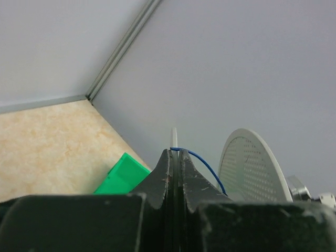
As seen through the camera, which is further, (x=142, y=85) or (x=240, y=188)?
(x=142, y=85)

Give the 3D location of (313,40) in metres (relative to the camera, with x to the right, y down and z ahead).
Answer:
(0.411, -0.242, 0.620)

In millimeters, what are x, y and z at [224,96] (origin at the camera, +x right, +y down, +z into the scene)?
(191, -97, 751)

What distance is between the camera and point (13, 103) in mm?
655

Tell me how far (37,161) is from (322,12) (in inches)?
33.60

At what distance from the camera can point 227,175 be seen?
0.210 metres

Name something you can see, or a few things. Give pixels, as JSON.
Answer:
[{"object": "cable", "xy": [206, 165]}]

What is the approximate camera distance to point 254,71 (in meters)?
0.697

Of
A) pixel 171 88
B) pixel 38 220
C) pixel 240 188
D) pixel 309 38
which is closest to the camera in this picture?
pixel 38 220

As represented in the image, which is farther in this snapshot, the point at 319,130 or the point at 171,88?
the point at 171,88

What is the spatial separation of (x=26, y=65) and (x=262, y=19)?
2.191 ft

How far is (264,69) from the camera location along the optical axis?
26.95 inches

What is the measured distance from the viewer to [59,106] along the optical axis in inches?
30.27

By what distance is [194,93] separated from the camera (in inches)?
31.04

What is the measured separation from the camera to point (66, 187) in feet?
1.903

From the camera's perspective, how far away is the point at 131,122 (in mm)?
911

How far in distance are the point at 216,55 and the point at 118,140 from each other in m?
0.452

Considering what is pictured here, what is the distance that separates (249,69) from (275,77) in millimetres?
82
